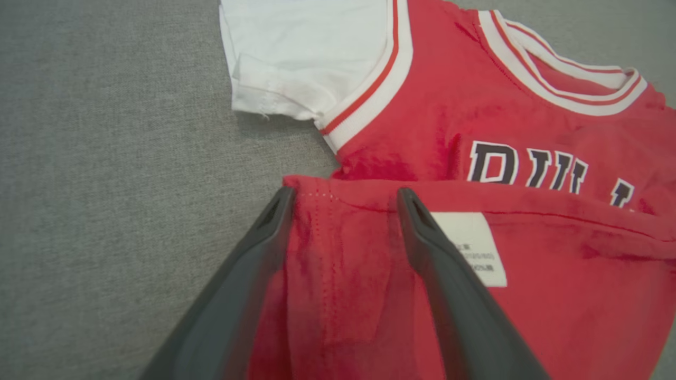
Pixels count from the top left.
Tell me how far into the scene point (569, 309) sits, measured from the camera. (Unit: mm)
approximately 130 mm
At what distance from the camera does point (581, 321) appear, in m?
approximately 0.130 m
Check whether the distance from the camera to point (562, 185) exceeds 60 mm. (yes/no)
yes
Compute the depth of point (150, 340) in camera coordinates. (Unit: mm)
approximately 98 mm
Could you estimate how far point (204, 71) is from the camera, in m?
approximately 0.133 m
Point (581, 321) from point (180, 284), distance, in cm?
approximately 19.9 cm
